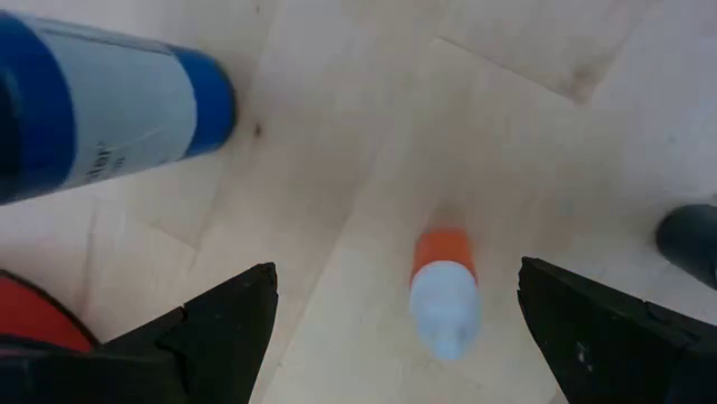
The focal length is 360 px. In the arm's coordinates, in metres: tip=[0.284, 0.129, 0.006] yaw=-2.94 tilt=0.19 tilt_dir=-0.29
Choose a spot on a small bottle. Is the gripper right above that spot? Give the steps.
Small bottle: pixel (444, 281)
Spot straight below the gripper: (398, 251)
Gap right in the image ~ 0.013 m
Gap up in the image ~ 0.005 m (measured in the arm's xy plane; from this camera angle, the point appears below the landing spot)
Image right, in the arm's axes = (cos(yaw), sin(yaw)) = (cos(-2.94), sin(-2.94)) = (-0.980, -0.200)
Image up, in the arm's axes = (-sin(yaw), cos(yaw)) = (0.200, -0.980)
Move = gap right * image right + gap up * image up = 0.013 * (-0.980, -0.200) + 0.005 * (0.200, -0.980) = (-0.012, -0.007) m
Goal = tip + move = (0.284, 0.129) + (-0.012, -0.007) = (0.272, 0.122) m
Distance to move = sqrt((-0.012)**2 + (-0.007)**2) = 0.014 m
Lined up (within 0.02 m)? 0.014 < 0.02, so yes
